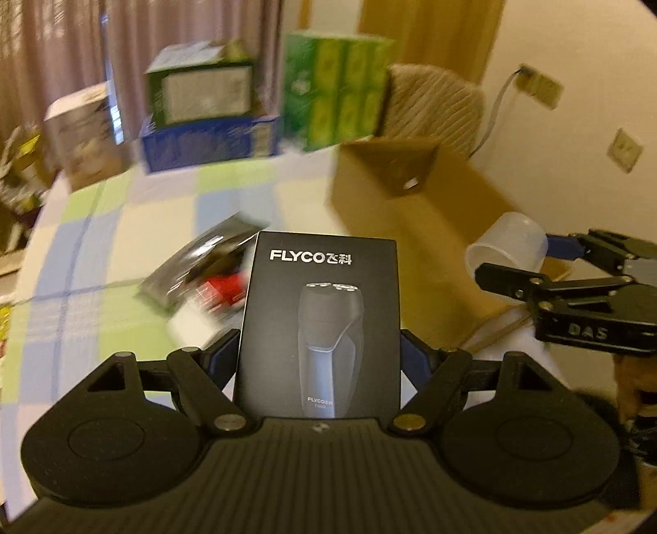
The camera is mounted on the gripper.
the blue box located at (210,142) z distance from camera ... 21 in
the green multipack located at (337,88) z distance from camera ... 23 in
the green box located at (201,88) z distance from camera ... 18 in
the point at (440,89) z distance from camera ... 30 in
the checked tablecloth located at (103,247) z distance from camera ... 16 in
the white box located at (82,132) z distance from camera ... 16 in
